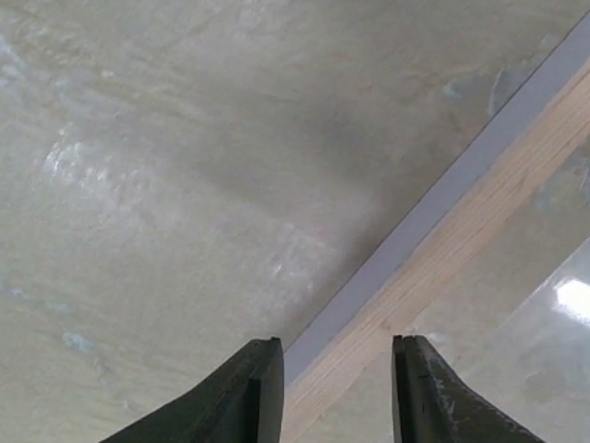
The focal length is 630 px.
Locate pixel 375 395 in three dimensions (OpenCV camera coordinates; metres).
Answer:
(0.027, 0.058, 0.207)

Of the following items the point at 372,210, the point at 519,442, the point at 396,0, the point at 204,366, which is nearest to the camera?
the point at 519,442

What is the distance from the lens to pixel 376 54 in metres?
0.17

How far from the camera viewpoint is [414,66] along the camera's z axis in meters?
0.17

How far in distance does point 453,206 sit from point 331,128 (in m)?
0.04

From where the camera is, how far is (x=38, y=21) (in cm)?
16.5

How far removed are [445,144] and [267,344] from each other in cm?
7.7

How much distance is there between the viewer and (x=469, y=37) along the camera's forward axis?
162 millimetres

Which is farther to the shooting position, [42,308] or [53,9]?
[42,308]

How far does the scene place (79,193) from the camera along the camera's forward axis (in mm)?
183

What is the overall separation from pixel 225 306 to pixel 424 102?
85 millimetres

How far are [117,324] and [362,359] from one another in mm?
76

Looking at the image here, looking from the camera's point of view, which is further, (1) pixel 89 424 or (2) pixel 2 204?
(1) pixel 89 424

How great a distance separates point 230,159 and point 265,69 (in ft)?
0.09

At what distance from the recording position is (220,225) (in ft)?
0.61

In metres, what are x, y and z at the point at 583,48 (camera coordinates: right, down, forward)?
(0.072, -0.043, 0.149)

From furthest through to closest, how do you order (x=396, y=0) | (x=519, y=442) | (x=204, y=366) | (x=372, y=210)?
(x=204, y=366) > (x=372, y=210) > (x=396, y=0) > (x=519, y=442)

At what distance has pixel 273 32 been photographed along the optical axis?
164 mm

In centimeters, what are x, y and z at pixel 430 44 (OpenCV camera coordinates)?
(3.6, -4.7, 16.3)

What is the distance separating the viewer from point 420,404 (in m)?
0.10

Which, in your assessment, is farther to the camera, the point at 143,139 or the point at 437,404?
the point at 143,139

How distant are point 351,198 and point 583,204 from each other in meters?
0.07

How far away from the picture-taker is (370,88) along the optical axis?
168 millimetres
